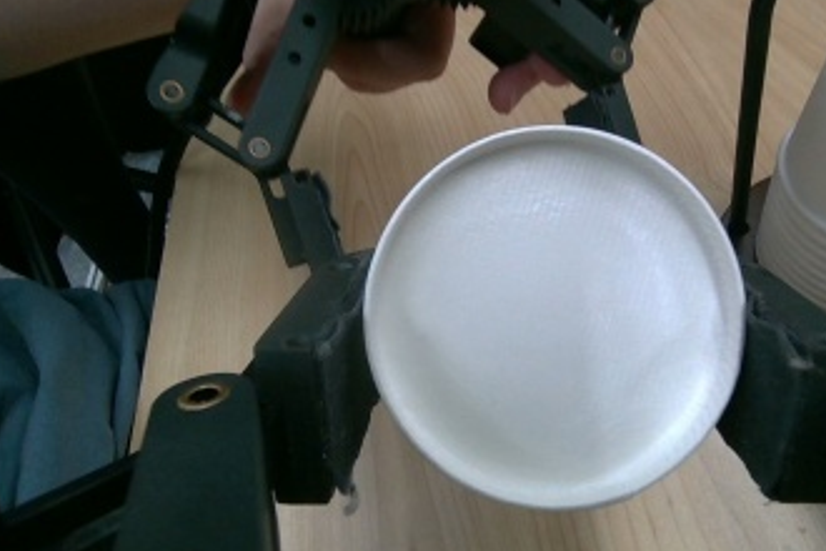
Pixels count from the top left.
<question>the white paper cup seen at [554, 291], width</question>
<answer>Looks like 55 mm.</answer>
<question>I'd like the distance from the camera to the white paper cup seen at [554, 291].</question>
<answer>Estimated at 82 mm.</answer>
